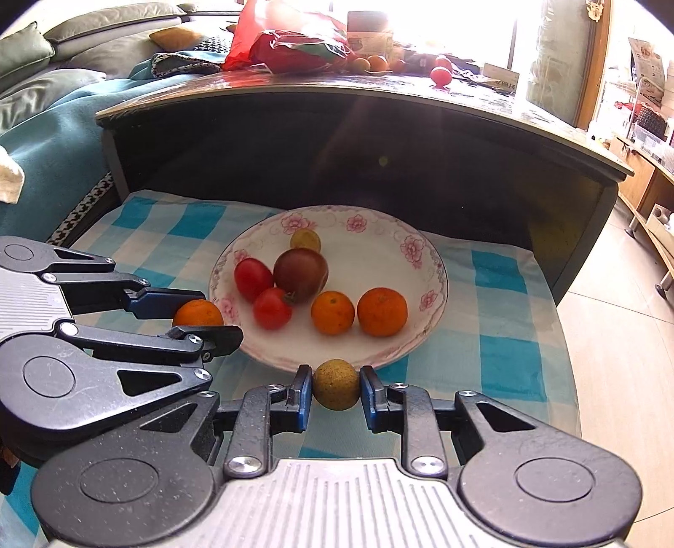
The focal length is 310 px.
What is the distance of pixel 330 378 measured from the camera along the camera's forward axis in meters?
0.128

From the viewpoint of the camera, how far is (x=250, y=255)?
10.38 inches

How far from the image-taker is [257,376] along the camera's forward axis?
0.207 m

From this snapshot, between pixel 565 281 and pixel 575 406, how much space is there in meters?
0.186

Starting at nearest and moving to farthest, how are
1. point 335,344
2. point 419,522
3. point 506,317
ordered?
point 419,522
point 335,344
point 506,317

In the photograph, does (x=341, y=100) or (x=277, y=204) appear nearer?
(x=341, y=100)

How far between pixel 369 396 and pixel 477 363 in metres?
0.140

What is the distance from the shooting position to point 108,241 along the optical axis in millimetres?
307

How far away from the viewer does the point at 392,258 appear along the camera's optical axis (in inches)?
10.56

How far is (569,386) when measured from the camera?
0.189 meters

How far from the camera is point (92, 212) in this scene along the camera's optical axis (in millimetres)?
335

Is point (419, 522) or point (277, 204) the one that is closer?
point (419, 522)

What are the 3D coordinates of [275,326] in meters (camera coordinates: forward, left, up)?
(0.218, 0.044, -0.021)

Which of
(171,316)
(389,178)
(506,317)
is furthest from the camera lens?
(389,178)

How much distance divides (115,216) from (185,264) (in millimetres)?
182

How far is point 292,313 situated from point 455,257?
16.8 centimetres

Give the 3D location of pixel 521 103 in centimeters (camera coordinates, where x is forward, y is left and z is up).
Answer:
(35.9, -28.9, 30.6)

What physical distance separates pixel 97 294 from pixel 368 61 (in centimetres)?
44.1

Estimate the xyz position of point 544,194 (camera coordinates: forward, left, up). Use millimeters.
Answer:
(246, -203, 101)

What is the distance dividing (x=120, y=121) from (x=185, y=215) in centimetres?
16.7

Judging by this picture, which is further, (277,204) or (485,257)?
(277,204)

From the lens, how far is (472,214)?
11.44 inches

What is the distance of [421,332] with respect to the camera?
7.54 inches
